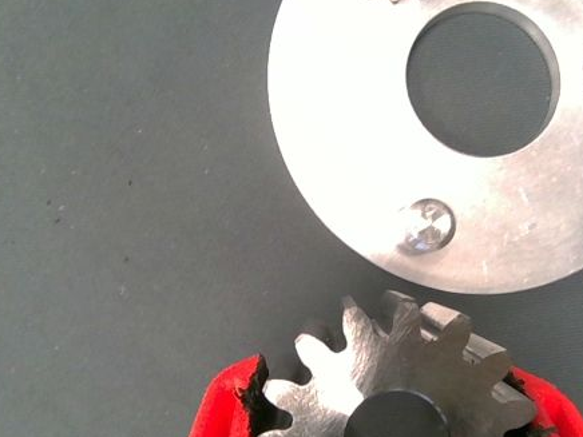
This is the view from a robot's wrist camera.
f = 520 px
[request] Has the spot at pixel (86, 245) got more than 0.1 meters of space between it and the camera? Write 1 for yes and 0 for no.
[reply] 1
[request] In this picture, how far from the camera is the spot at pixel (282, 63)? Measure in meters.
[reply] 0.166 meters
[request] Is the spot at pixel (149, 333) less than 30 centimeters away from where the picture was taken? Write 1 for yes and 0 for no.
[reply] 1
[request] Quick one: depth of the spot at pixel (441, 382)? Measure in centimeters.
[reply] 7.3 centimeters
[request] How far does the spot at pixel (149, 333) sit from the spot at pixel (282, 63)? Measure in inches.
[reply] 3.7 inches
